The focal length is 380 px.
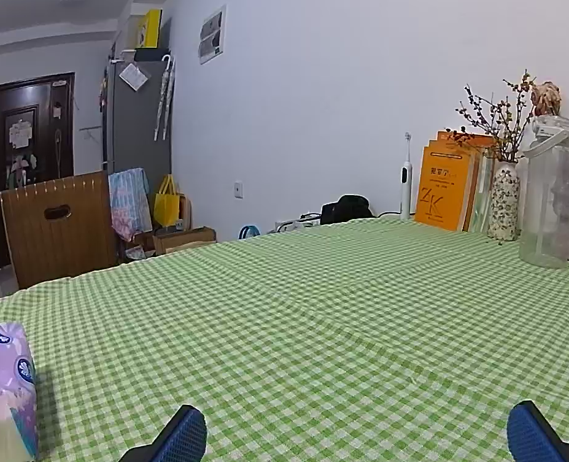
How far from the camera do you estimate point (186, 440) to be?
0.310ft

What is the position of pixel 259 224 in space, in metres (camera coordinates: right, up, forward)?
(-0.125, 0.033, 1.927)

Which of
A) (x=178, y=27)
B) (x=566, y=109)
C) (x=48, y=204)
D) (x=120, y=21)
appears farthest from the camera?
(x=120, y=21)

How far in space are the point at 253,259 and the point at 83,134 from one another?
4.24 meters

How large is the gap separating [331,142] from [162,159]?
6.346 ft

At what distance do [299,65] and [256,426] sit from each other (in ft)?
5.05

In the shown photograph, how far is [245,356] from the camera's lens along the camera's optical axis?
1.084ft

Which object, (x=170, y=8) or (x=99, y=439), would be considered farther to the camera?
(x=170, y=8)

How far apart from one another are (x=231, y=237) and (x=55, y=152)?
3.03 meters

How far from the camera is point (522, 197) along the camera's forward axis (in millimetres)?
756

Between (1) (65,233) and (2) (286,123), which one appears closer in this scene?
(1) (65,233)

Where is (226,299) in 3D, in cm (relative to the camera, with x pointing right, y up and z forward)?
(-7.4, -8.3, 46.9)

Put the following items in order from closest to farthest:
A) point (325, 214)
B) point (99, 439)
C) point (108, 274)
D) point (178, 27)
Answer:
point (99, 439) → point (108, 274) → point (325, 214) → point (178, 27)

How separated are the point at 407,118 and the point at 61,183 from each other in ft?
3.65

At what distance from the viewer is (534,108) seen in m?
0.65

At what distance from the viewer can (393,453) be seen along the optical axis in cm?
19.8

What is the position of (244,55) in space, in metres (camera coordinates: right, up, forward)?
(-0.247, 0.950, 1.889)

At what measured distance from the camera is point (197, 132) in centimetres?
247.8

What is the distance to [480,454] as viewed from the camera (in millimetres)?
184

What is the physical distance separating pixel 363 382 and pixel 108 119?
297.7 cm

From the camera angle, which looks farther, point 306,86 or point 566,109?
point 306,86

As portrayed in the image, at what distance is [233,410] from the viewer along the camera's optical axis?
25.3 cm

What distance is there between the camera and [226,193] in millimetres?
2213
